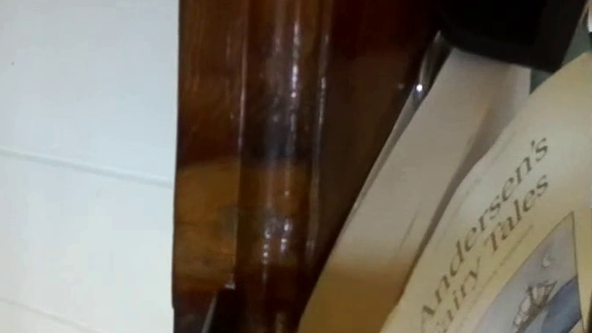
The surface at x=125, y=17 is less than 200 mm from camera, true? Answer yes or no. no
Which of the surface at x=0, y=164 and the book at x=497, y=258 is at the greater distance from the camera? The surface at x=0, y=164 is deeper.
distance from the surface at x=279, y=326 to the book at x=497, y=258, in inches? Roughly 4 in in a straight line.
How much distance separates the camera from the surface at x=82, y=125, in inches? Somewhere near 12 in.
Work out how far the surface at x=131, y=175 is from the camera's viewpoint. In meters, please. I'd say 0.29 m.
